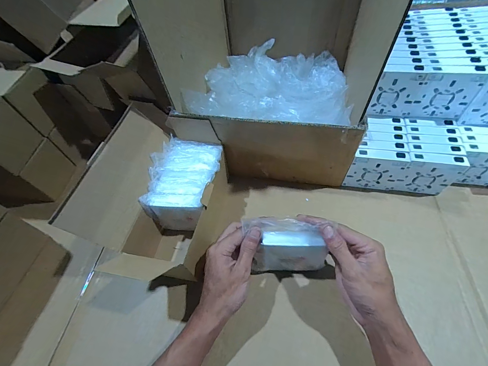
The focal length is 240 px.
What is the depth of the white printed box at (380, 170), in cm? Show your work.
Edges: (349, 168), (407, 174)
Real size ≈ 10.5 cm
Size in pixels = √((407 − 349)² + (174 − 168)²) = 58 px
Distance = focal length × real size / size in pixels = 240 × 10.5 / 58 = 43.4 cm
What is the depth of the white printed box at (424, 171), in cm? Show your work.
Edges: (389, 189), (469, 164)
Real size ≈ 14.6 cm
Size in pixels = √((469 − 389)² + (189 − 164)²) = 84 px
Distance = focal length × real size / size in pixels = 240 × 14.6 / 84 = 41.7 cm
